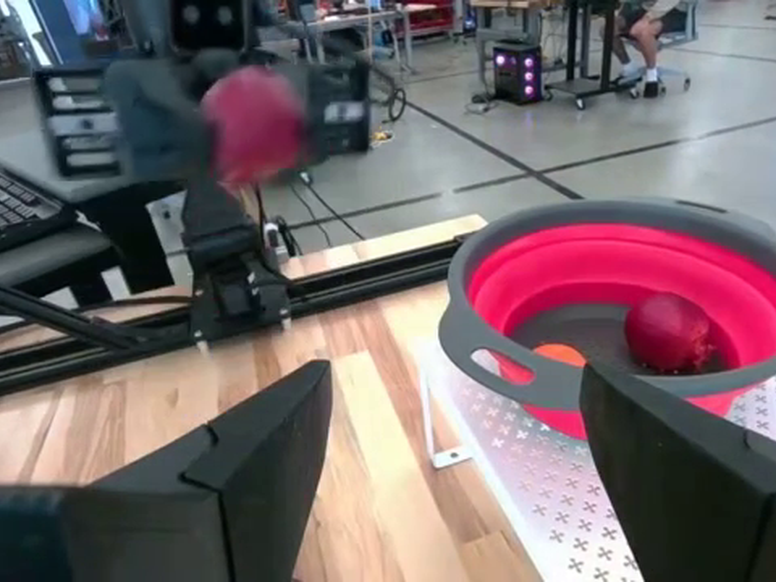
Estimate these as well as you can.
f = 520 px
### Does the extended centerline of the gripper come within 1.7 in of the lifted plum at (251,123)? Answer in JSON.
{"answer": false}

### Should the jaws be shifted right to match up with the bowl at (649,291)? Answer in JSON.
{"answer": true}

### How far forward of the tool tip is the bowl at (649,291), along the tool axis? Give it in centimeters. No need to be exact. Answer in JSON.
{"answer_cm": 26}

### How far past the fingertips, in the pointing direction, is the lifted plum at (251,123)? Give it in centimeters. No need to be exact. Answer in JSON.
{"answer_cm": 17}

